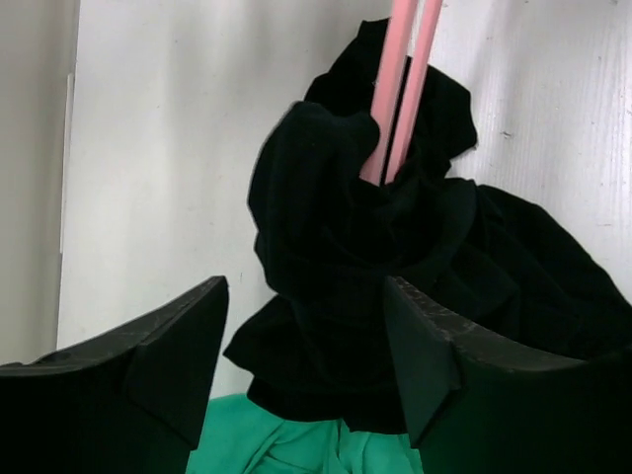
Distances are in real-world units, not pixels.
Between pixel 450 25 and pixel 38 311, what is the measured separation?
581 mm

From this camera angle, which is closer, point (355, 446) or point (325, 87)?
point (355, 446)

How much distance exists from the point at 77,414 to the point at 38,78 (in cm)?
57.9

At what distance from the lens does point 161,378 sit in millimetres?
91

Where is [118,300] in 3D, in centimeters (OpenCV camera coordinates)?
(-24.3, 7.0, 46.4)

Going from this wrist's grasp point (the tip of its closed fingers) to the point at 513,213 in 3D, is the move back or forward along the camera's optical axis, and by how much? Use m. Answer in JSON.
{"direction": "forward", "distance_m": 0.156}

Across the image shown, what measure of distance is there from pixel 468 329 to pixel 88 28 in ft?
1.959

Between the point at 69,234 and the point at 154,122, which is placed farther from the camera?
the point at 69,234

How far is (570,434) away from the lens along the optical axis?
0.045m

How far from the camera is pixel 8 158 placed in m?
0.457

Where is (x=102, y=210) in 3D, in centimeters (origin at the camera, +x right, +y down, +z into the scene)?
(-26.9, -3.9, 47.6)

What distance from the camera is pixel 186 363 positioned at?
0.108m

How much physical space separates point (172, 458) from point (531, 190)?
1.035 feet

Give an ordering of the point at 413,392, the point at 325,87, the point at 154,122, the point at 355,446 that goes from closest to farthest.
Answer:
the point at 413,392 → the point at 355,446 → the point at 325,87 → the point at 154,122

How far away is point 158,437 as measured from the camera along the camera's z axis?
9.0 centimetres

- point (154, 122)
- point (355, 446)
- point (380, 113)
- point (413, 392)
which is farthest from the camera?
point (154, 122)

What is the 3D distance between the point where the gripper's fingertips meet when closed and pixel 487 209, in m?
0.189

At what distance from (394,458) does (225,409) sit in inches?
7.26

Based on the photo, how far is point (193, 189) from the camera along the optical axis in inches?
16.84

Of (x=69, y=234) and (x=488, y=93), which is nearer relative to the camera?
(x=488, y=93)

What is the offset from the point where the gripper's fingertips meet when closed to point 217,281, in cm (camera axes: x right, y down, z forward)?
(-3.1, -0.2, -0.7)

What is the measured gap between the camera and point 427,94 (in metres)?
0.318

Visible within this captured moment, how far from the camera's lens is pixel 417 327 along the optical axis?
0.332 feet

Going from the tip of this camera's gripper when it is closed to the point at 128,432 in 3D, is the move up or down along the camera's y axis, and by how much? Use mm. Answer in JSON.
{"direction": "down", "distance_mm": 22}

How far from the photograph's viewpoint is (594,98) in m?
0.297

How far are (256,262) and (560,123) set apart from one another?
0.975 feet

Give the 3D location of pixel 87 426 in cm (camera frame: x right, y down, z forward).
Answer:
(-3.8, 3.0, 6.3)
